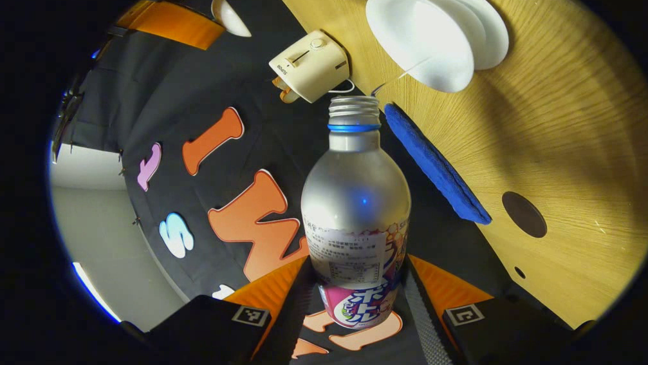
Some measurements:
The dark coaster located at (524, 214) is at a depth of 17 centimeters.
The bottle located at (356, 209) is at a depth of 9 centimeters.
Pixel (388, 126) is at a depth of 52 centimeters.
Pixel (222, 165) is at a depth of 64 centimeters.
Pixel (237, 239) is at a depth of 58 centimeters.
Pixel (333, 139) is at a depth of 10 centimeters.
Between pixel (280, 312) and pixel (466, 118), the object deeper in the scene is pixel (466, 118).
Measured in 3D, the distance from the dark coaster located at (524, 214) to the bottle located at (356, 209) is 27 centimeters.
